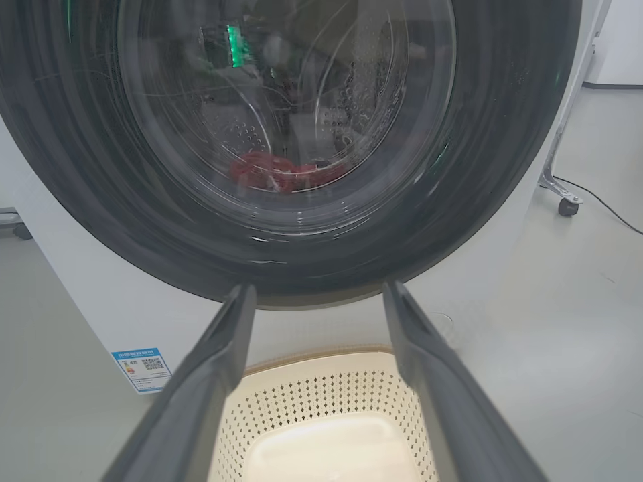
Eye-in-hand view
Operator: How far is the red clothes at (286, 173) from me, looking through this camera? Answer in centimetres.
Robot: Estimated at 40 centimetres.
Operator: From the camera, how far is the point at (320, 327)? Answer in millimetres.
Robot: Approximately 455 millimetres.
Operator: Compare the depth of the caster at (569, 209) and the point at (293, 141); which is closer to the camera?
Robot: It's the point at (293, 141).
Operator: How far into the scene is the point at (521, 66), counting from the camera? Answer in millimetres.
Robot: 261 millimetres, roughly.
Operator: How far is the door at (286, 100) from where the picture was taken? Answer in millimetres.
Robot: 344 millimetres, roughly.
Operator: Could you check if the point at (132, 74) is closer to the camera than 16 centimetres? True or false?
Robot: false
